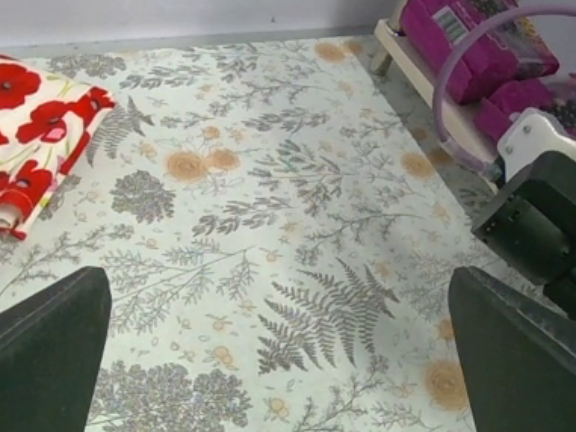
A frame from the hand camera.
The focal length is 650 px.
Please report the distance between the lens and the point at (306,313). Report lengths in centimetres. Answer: 56.7 cm
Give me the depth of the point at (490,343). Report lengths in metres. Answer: 0.121 m
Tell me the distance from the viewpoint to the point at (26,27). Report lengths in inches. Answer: 27.2 in
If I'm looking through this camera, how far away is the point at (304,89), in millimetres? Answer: 765 mm
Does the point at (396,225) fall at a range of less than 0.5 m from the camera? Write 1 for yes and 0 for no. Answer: 0
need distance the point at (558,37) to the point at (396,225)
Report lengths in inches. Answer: 17.8 in
